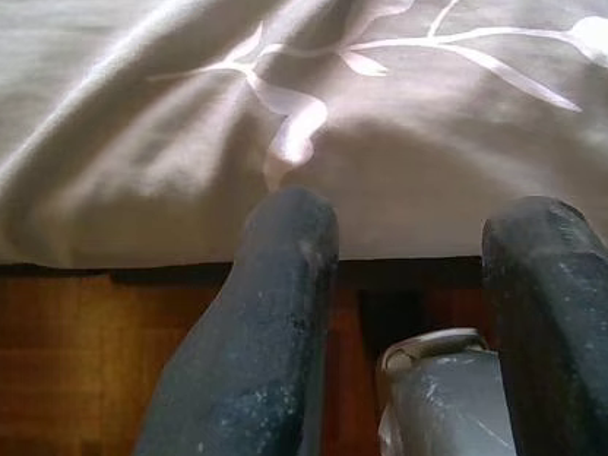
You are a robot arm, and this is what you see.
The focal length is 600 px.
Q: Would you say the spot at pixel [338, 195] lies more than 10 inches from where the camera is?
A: No.
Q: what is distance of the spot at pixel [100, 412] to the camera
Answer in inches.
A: 28.1 inches.
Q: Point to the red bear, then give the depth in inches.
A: Not in this picture.
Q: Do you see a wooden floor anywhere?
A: Yes.
